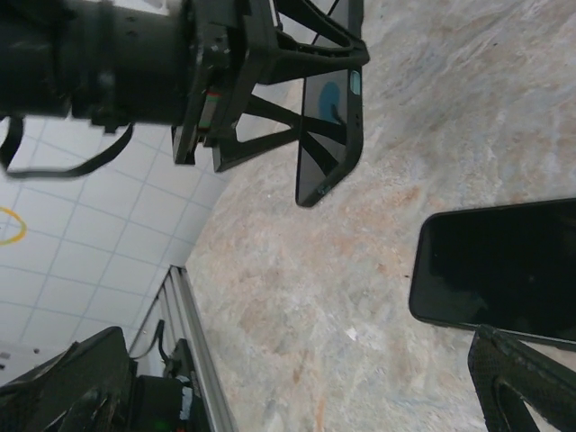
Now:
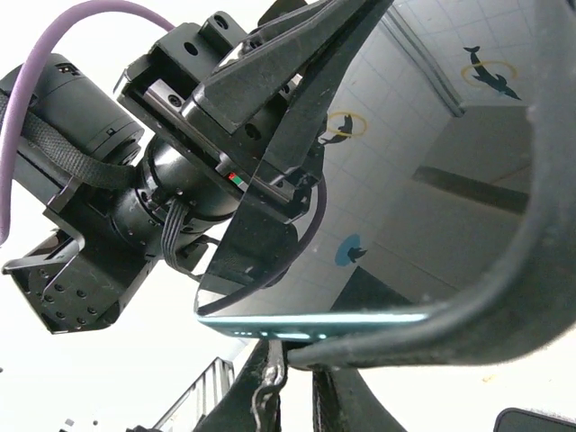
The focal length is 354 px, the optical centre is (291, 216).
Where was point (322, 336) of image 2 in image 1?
moved
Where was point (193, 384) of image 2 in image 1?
[157, 297]
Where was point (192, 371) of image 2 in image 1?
[150, 285]
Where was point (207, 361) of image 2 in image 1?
[162, 272]
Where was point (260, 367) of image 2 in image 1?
on the gripper
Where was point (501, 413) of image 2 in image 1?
[424, 222]
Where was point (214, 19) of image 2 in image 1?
out of view
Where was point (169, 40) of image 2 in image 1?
out of view
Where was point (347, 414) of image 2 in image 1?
on the gripper
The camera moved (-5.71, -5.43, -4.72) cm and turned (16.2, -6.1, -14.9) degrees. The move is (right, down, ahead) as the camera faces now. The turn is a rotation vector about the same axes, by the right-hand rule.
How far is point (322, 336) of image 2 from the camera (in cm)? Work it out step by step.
Same point in image 1: it moved, so can't triangulate
Estimated depth ≈ 8.0 cm
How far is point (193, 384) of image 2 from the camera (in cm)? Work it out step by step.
Same point in image 1: (157, 297)
Lens distortion: small
Corrected for the turn = (157, 297) rotated by (-16.2, 6.1, 14.9) degrees = (157, 369)
Disparity in x = 157 − 193 = -36 px
Pixels from centre = 157 − 291 = -134 px
Depth = (focal length × move right − pixels from centre × move ahead) ÷ disparity = (354 × (-5.71) − (-134) × (-4.72)) ÷ (-36) = (-2021.34 − 632.48) ÷ (-36) = -2653.82 ÷ (-36) = 73.7 cm
